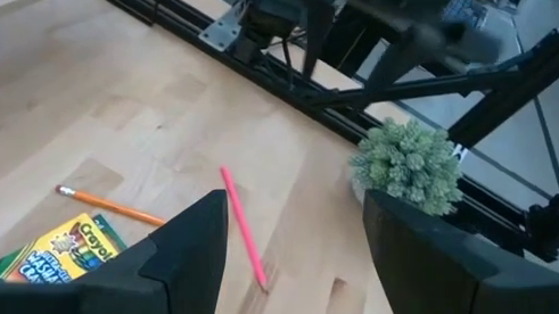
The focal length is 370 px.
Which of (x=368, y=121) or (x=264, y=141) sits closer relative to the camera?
(x=264, y=141)

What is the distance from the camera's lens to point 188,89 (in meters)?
0.56

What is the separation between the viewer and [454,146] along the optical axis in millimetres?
576

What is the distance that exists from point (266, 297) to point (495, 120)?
399 millimetres

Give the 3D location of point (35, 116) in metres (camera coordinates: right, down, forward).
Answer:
(-0.290, -0.048, 0.423)

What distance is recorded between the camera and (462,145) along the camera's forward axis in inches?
22.44

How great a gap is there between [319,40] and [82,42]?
0.41 metres

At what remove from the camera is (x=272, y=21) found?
561mm

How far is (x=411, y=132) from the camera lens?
0.50 meters

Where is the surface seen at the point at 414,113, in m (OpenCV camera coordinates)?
(0.909, -0.296, 2.503)

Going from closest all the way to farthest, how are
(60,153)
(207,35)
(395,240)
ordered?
1. (395,240)
2. (60,153)
3. (207,35)

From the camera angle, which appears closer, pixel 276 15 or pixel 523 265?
pixel 523 265

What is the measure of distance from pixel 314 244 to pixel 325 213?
55 mm

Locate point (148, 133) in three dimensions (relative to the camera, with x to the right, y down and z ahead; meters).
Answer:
(-0.172, -0.031, 0.477)

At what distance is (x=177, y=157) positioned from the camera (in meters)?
0.47

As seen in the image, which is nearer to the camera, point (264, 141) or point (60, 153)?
point (60, 153)

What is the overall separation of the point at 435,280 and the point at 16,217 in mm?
403

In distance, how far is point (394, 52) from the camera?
277 mm

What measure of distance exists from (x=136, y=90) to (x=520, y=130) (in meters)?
3.26

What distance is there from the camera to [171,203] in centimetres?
43.2

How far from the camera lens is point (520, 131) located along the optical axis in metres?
2.97

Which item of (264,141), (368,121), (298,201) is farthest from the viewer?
(368,121)

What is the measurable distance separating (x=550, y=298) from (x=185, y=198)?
1.391 feet
